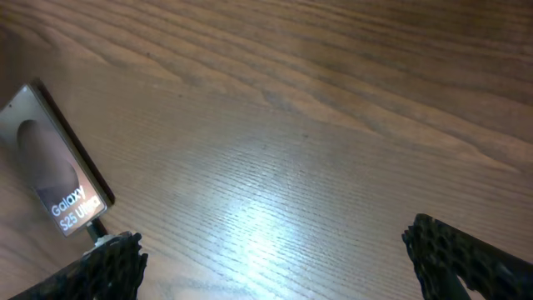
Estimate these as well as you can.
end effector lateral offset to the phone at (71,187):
21.2 centimetres to the left
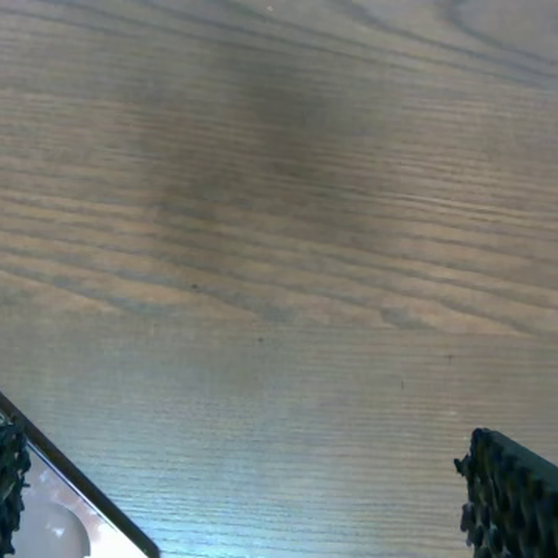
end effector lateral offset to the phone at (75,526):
10.0 centimetres to the left
